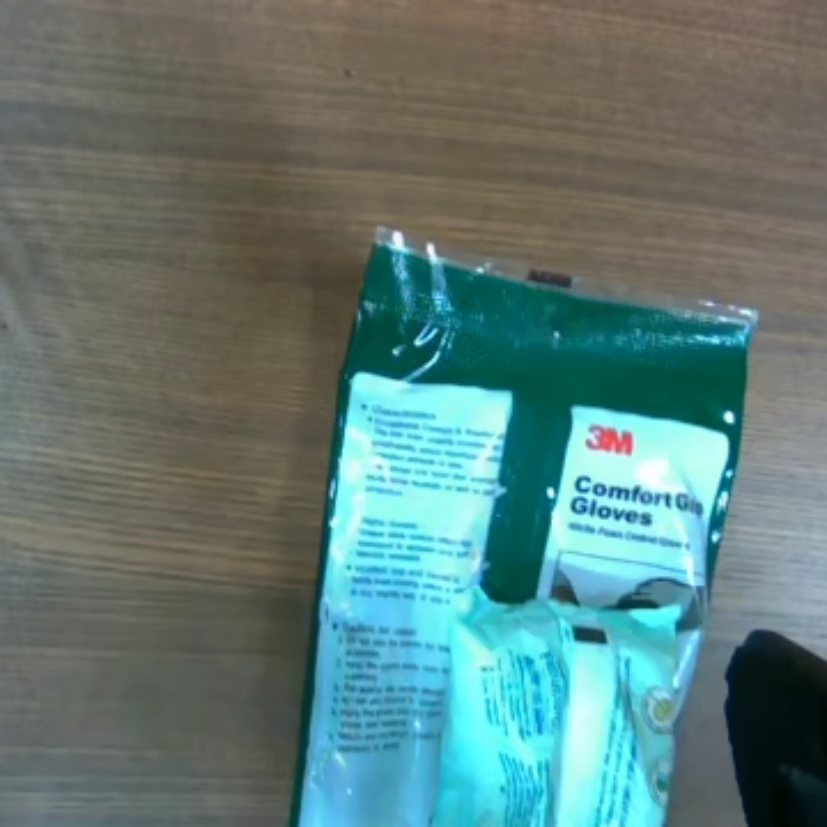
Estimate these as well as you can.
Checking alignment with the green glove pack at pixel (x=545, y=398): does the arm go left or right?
right
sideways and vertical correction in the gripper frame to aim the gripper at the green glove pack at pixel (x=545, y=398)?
6.5 centimetres to the right, 2.7 centimetres down
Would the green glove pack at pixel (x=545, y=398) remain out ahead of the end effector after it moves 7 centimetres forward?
yes
